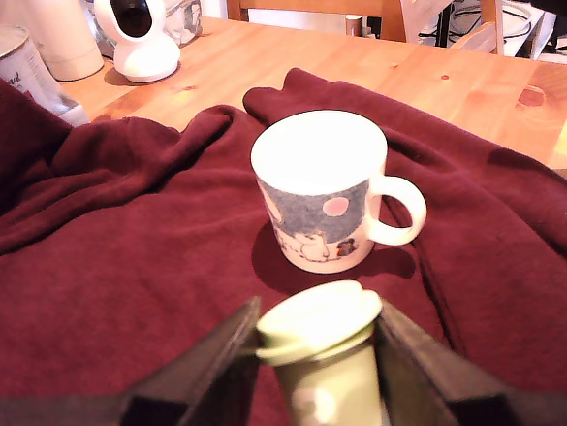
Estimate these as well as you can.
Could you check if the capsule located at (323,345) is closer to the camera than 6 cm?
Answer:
no
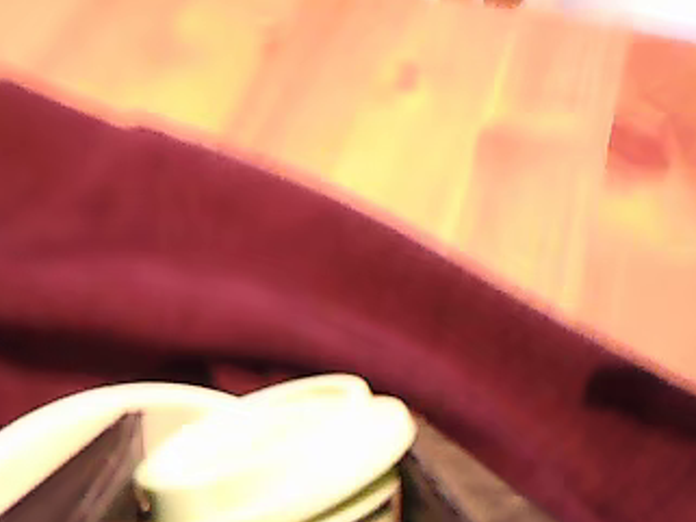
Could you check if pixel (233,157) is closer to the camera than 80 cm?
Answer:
yes
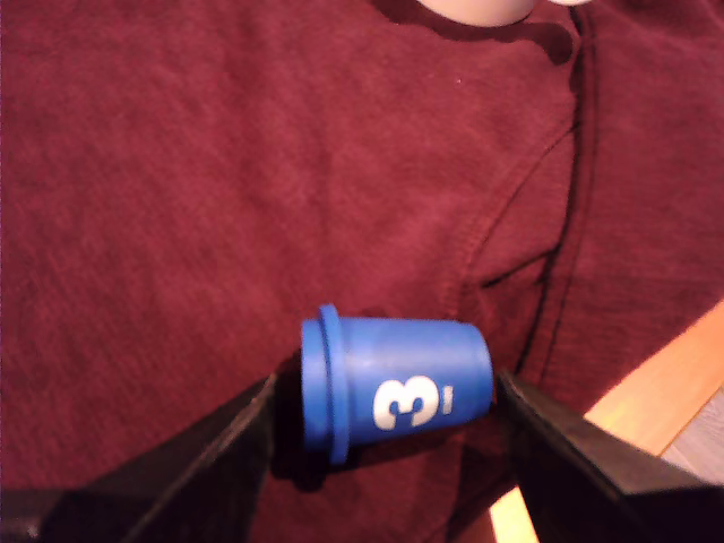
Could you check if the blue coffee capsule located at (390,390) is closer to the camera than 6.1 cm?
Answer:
no
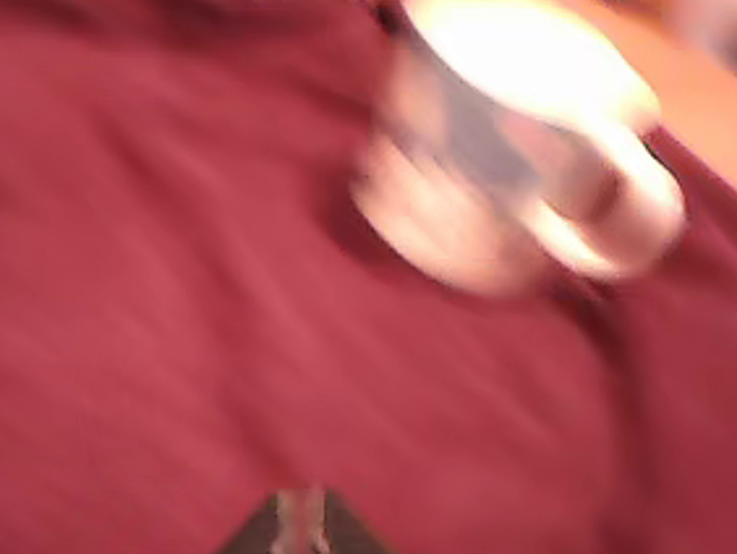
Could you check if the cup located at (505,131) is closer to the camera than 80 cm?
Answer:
yes
